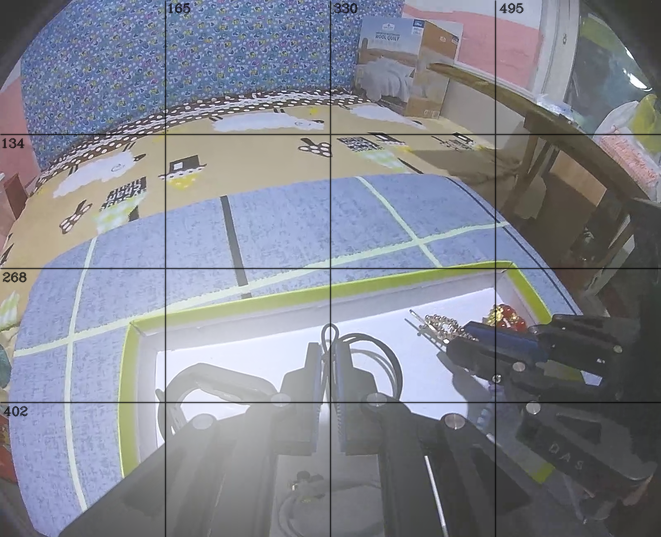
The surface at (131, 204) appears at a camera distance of 32.7 centimetres.
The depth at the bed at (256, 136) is 55.8 centimetres.
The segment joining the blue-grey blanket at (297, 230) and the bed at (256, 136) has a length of 50.7 centimetres.
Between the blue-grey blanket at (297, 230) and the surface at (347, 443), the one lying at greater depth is the blue-grey blanket at (297, 230).
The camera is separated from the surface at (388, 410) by 7.3 centimetres.
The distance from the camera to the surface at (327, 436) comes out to 11.4 centimetres.
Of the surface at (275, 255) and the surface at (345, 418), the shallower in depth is the surface at (345, 418).
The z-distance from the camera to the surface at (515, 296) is 17.4 centimetres.
